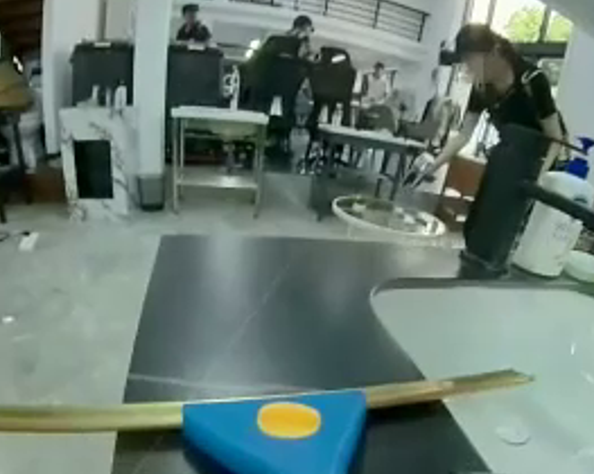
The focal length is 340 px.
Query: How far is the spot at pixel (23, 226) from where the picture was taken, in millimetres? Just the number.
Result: 2389
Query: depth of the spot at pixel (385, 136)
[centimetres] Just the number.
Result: 324.1
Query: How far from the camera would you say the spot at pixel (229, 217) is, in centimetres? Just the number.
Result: 297.6
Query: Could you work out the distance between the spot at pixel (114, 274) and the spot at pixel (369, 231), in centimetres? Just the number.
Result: 147.8
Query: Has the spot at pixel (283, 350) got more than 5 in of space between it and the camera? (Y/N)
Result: Y
